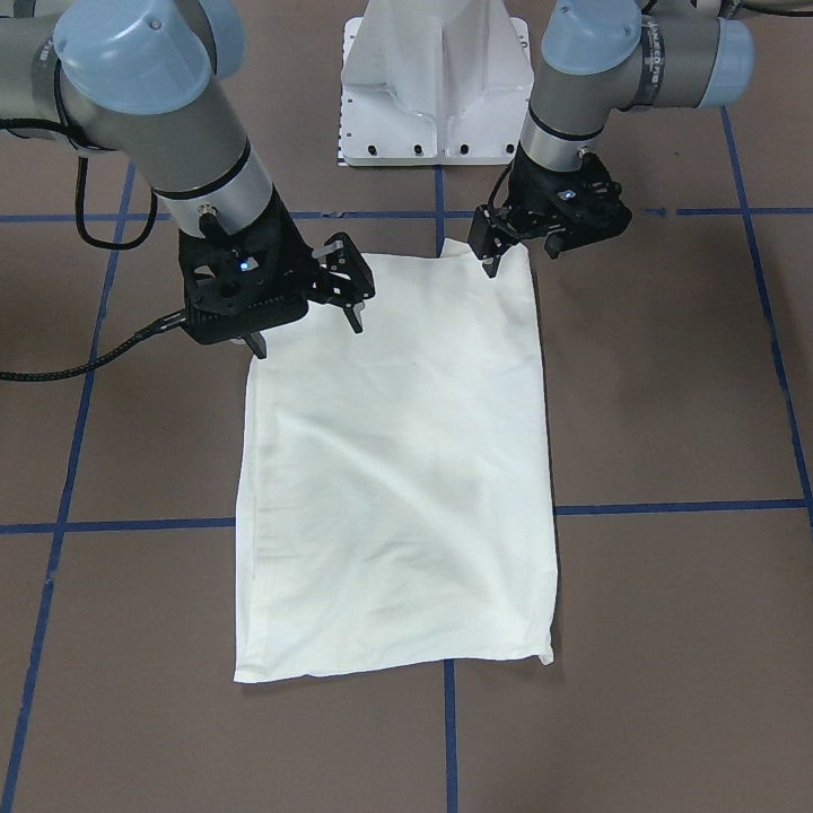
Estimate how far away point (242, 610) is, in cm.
77.8
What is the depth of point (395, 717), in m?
0.750
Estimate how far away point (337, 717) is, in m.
0.749
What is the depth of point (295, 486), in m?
0.829
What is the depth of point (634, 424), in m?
0.888
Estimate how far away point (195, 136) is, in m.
0.488
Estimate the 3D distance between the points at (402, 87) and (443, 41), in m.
0.127
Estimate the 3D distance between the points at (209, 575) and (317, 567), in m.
0.110
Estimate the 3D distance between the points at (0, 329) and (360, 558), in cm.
50.8
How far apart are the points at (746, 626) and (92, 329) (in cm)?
80.3
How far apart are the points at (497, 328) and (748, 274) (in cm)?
33.2
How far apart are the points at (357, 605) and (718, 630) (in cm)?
36.7
